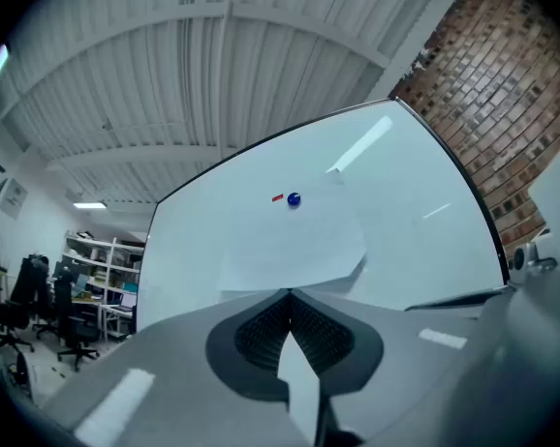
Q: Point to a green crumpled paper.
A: Not in the image.
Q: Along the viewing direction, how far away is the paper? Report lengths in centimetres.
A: Approx. 29.6 cm.
